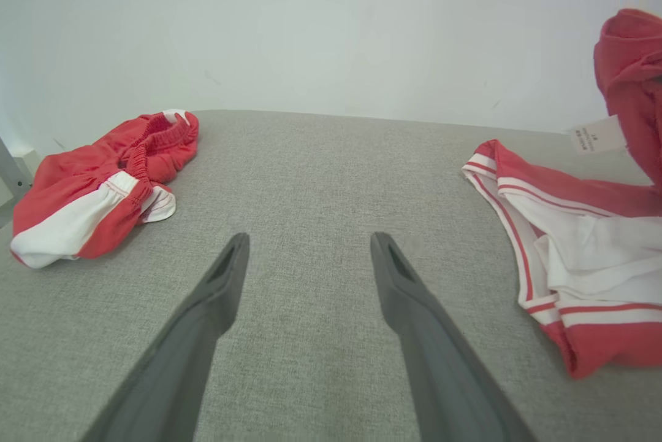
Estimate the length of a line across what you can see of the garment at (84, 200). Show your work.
True span ≈ 17.6 cm
Edge pixels: (13, 233), (195, 151)
Apparent span = √((195 - 13)² + (233 - 151)²) = 200 px
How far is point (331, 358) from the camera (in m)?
0.17
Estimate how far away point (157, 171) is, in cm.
26.8
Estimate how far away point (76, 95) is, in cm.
66.8
